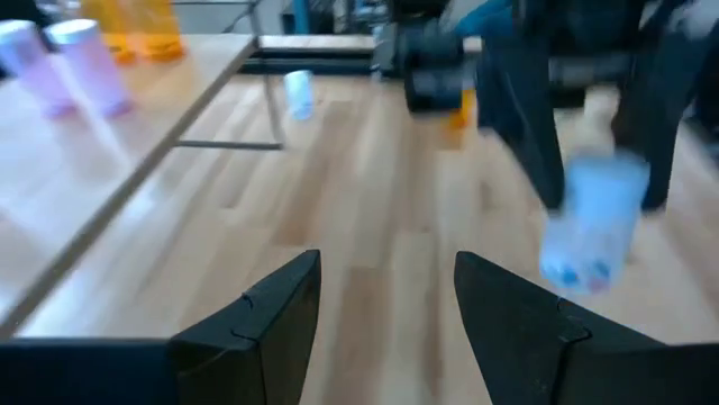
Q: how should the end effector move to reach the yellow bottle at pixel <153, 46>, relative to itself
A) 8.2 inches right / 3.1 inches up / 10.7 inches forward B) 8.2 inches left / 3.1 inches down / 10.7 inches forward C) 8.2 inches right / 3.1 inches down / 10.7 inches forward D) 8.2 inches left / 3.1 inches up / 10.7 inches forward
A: D)
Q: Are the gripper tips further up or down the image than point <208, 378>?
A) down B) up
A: B)
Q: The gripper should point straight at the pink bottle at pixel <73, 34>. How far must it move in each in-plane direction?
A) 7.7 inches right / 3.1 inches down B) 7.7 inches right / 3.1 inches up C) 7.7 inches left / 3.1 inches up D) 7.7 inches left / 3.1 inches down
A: C)
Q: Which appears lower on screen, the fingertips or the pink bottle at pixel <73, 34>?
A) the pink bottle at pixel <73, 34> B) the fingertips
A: B)
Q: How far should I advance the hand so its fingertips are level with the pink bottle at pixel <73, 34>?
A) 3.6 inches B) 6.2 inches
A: B)
